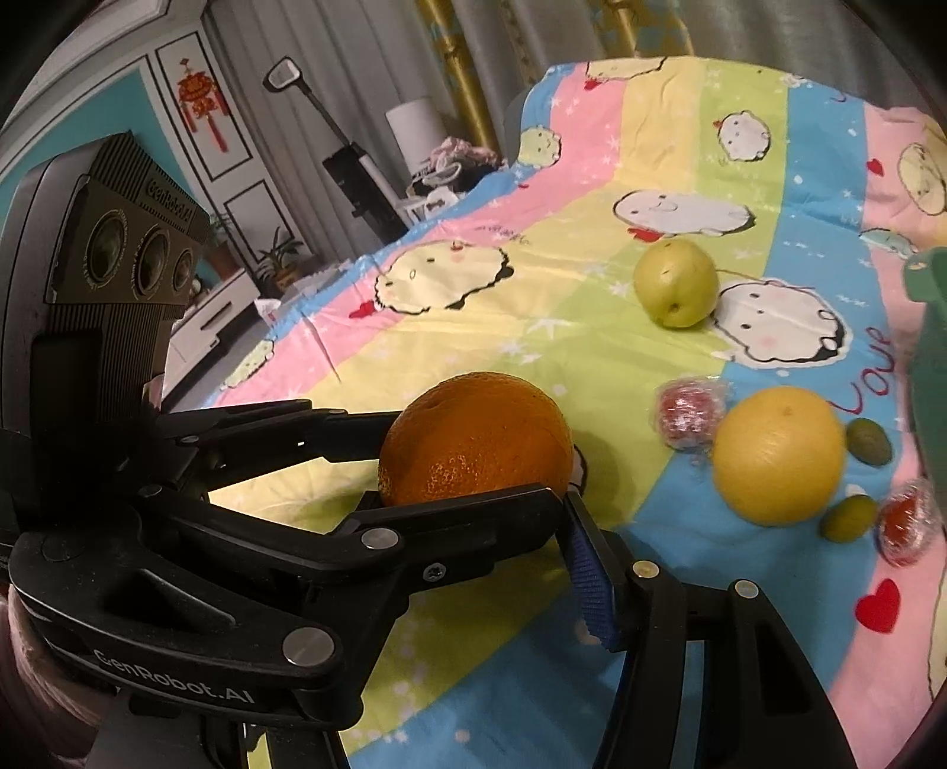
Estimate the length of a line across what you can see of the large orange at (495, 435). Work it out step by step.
Actual size ≈ 5.7 cm
Endpoints: (385, 441), (569, 431)
Size in the image = √((569 - 385)² + (441 - 431)²) = 184 px
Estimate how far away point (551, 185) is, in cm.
45.7
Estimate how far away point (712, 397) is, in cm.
12.6
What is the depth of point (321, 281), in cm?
89.6
